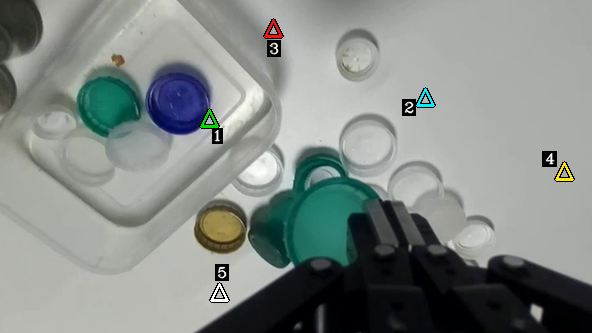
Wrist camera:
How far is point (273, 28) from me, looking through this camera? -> about 286 mm
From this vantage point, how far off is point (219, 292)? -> about 380 mm
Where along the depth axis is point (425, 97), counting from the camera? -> about 306 mm
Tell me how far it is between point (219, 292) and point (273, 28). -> about 222 mm
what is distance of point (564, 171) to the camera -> about 330 mm
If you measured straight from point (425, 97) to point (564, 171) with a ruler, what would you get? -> about 124 mm
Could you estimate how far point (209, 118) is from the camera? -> about 312 mm
